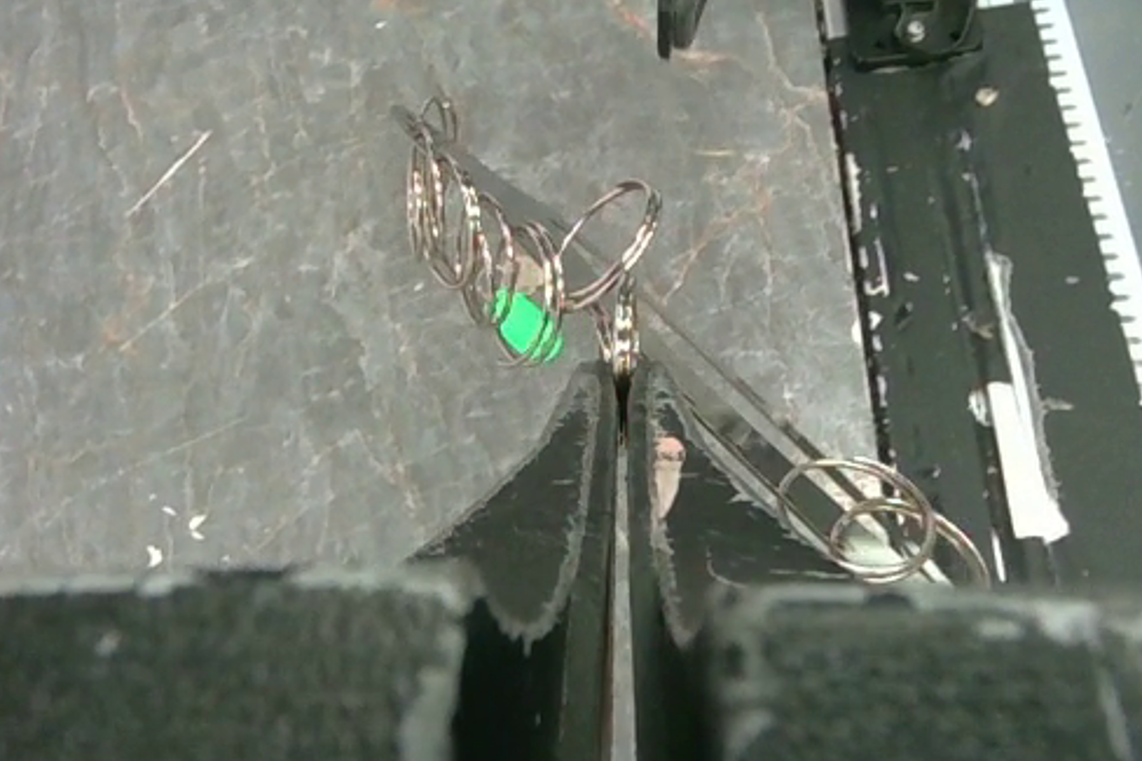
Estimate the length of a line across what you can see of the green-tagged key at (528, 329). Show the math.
Actual span ~ 4.3 cm
Opposite edges: (497, 298), (556, 357)
Span in pixels = sqrt((556 - 497)**2 + (357 - 298)**2) = 83 px
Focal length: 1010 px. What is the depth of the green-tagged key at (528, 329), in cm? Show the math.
Depth = focal length * actual span / span in pixels = 1010 * 4.3 / 83 = 52.3 cm
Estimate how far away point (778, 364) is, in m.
0.485
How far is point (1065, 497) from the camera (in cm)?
43.1
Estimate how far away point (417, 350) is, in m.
0.519
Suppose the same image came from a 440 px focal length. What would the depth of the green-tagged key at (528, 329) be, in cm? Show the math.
Depth = focal length * actual span / span in pixels = 440 * 4.3 / 83 = 22.8 cm
